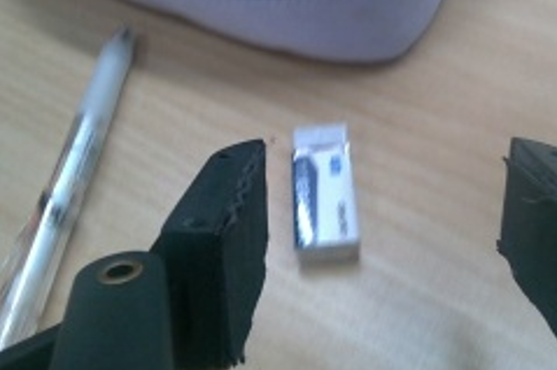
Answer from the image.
Depth reading at the pen near x=68, y=196? Round it. Don't use digits. Fifteen centimetres
Tell me the distance from the camera to the eraser near x=327, y=198. Round it. Don't use digits. Fifteen centimetres
